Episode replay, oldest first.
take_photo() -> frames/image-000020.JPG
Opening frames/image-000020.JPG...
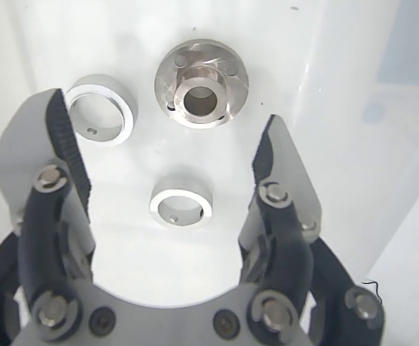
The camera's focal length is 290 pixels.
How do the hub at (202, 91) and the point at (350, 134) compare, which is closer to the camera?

The hub at (202, 91) is in front.

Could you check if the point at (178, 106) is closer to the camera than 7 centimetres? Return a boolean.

False

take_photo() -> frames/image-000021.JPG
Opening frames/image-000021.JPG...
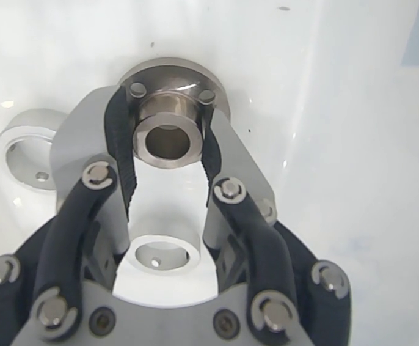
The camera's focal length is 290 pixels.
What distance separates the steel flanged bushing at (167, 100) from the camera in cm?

Approximately 11.9 centimetres.

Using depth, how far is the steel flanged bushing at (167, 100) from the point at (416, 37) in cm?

approx 10.3 centimetres

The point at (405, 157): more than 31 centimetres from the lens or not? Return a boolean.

False

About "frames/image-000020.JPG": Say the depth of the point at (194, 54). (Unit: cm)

Maybe 15.1 centimetres.

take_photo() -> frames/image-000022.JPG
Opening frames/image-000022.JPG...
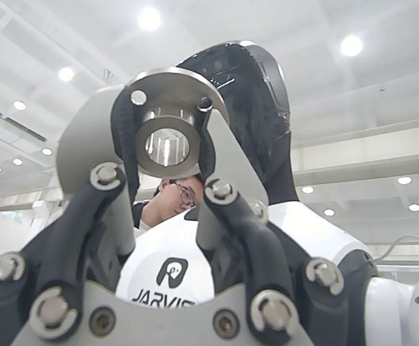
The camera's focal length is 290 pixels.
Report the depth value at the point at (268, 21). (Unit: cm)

319.9 centimetres.

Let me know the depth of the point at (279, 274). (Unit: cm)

Close to 7.5 centimetres.

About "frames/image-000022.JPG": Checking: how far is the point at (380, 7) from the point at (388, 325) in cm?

It's about 362.8 centimetres.

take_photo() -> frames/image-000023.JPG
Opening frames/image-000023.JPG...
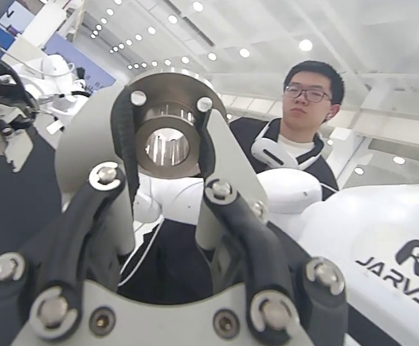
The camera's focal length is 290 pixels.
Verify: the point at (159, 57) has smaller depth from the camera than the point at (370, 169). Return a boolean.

False

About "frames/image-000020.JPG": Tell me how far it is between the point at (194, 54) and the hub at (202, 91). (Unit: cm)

roughly 2.0 centimetres

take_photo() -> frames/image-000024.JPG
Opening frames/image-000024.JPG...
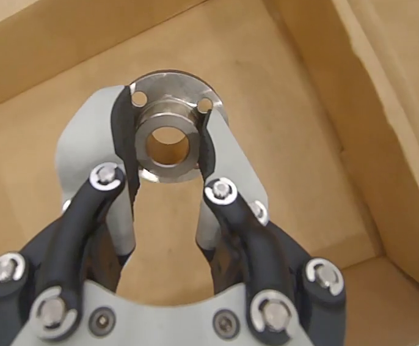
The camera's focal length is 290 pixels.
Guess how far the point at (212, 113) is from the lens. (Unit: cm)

About 11.9 centimetres from the camera.

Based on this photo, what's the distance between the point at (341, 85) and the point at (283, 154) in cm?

Estimated: 6.0 centimetres.

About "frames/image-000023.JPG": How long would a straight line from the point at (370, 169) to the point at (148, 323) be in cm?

Best guess: 646.3 centimetres.

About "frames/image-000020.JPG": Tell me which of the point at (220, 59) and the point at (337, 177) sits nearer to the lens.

It's the point at (220, 59).

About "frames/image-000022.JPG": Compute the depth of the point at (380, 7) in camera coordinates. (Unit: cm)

I'd say 296.1 centimetres.

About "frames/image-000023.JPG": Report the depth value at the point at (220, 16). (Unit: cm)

535.3 centimetres from the camera.

